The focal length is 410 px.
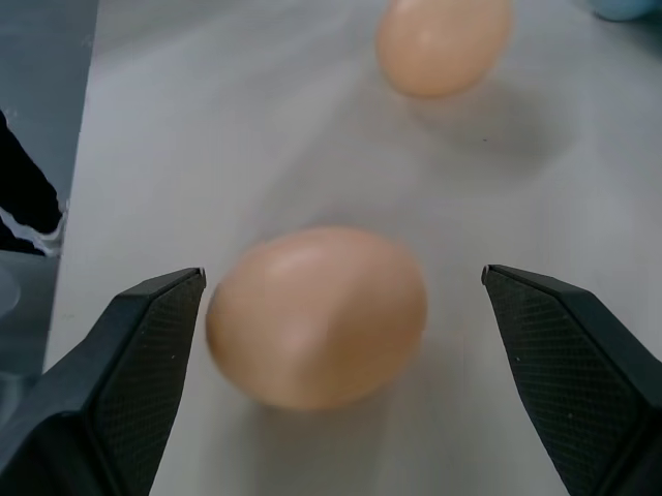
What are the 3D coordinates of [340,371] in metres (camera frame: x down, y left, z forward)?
(0.026, -0.003, 0.084)

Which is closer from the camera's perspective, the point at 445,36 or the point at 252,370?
the point at 252,370

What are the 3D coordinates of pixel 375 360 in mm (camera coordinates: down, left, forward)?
(24, -11, 87)

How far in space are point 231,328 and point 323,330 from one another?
2.0cm

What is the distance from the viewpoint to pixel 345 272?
0.089 metres

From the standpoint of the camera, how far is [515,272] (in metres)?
0.091

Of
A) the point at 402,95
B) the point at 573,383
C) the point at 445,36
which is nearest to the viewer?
the point at 573,383

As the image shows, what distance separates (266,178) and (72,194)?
3.18 inches

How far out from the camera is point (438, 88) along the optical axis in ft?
0.487

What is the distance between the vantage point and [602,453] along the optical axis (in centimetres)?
6.1

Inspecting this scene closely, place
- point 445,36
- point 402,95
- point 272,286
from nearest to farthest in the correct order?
point 272,286 → point 445,36 → point 402,95

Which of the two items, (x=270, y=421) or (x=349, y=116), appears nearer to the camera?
(x=270, y=421)

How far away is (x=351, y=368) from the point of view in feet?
0.278

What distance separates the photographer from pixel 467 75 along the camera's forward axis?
0.145 meters

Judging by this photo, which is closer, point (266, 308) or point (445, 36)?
point (266, 308)

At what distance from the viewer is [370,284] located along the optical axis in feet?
0.291

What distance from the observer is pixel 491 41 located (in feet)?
0.456

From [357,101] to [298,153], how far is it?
3.6 centimetres

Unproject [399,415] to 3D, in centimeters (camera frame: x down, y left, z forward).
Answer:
(4.0, -1.8, 9.7)

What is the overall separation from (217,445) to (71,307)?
0.071m

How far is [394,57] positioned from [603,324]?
0.110m

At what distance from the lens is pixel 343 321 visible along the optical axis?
85mm

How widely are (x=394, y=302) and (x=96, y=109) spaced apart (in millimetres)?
180
